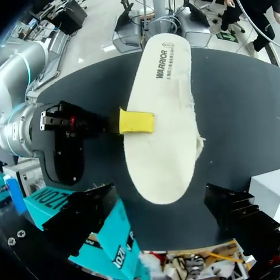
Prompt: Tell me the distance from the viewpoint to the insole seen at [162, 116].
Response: About 13.6 cm

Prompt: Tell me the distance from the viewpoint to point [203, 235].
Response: About 28.5 cm

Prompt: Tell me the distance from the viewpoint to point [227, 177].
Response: About 25.8 cm

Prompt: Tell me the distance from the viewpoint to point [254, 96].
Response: About 21.7 cm

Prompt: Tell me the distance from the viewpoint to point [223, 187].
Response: About 26.2 cm

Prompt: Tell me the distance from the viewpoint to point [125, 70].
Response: About 29.5 cm

